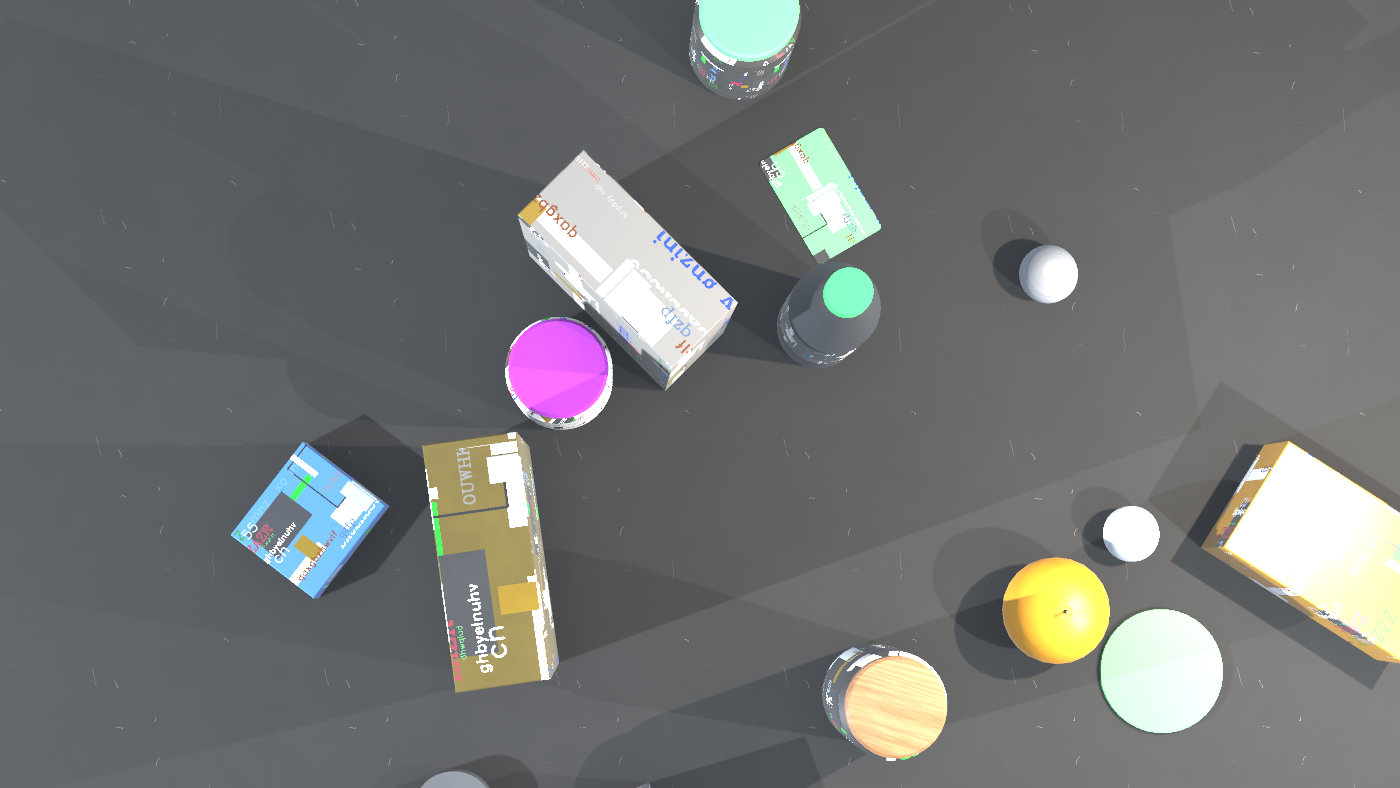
The bottle at (828, 314) is at a depth of 4.9 ft.
The straight-line distance between the ball at (1131, 533) and the bottle at (828, 314) is 1.0 ft.
distance from the jar at (885, 701) to point (769, 5) is roughly 1.5 ft
In camera coordinates, the jar at (885, 701) has a depth of 5.0 ft.
The ball at (1131, 533) lies at roughly 5.4 ft from the camera.
